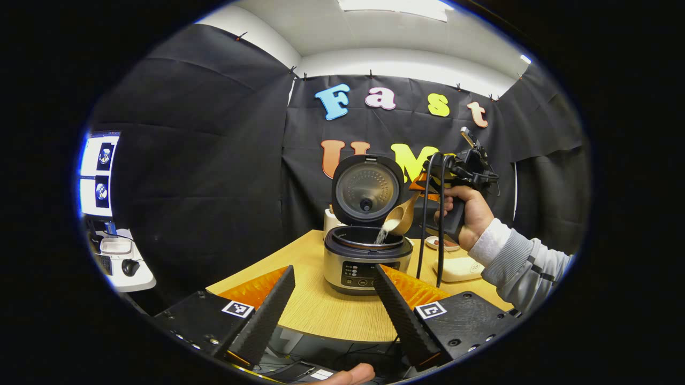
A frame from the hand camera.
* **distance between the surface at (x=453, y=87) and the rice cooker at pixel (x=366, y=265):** 64.0 inches
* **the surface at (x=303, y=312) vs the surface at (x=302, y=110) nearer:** The surface at (x=303, y=312)
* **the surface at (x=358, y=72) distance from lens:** 40.9 inches
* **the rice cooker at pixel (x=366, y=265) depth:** 12.9 inches
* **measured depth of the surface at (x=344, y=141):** 43.2 inches
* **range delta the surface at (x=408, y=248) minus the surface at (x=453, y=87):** -22.2 inches
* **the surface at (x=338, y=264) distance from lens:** 13.4 inches
